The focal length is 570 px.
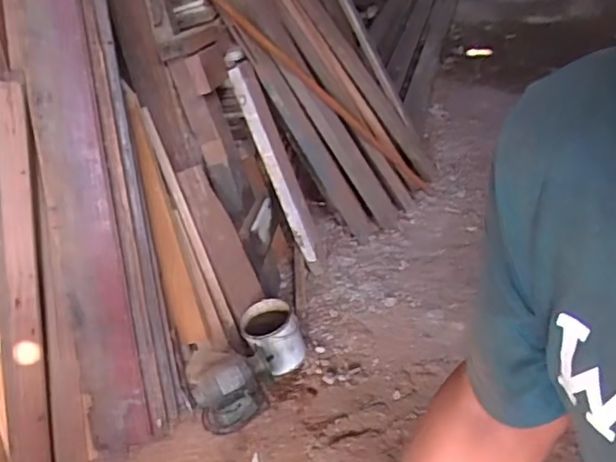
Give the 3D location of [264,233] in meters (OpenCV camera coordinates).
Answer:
(-0.161, 0.009, 2.080)

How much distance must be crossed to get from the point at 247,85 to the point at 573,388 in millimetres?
1880

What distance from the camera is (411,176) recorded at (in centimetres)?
271.9

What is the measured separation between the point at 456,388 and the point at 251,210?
1640mm

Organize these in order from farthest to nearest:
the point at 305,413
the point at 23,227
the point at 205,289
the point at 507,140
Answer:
the point at 205,289 > the point at 305,413 > the point at 23,227 > the point at 507,140

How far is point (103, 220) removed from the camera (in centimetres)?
163.4

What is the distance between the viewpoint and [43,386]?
1.614m

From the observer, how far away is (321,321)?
207.0cm

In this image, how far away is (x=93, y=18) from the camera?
156.7 cm

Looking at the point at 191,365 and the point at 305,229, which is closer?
the point at 191,365

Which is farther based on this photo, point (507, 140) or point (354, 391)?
point (354, 391)

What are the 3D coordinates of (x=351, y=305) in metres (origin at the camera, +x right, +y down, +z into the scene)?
(0.163, 0.279, 2.138)

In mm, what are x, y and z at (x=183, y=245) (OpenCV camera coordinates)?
(-414, 49, 1880)

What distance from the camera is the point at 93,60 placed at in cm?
154.6

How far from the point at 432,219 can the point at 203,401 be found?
1.322 metres

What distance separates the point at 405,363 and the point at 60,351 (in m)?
1.064

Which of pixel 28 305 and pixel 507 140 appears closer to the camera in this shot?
pixel 507 140

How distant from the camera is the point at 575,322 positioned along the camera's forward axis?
0.275 m

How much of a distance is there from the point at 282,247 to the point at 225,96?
69.8cm

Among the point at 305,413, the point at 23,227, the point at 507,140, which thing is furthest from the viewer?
the point at 305,413

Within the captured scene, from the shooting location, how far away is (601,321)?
0.854ft

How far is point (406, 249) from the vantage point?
2379mm

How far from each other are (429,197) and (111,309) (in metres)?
1.598
